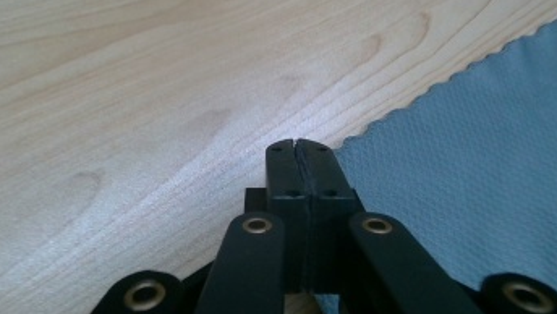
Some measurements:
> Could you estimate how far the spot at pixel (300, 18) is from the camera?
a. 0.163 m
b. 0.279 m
a
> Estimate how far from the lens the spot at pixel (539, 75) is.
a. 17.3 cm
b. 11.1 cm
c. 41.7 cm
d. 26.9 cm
a
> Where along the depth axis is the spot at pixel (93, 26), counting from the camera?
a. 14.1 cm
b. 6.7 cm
a
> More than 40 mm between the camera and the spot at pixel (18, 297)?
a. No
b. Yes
b
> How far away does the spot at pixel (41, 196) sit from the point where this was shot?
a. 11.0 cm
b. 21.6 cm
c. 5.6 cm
a
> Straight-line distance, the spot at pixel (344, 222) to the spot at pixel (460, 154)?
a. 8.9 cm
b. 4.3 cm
a
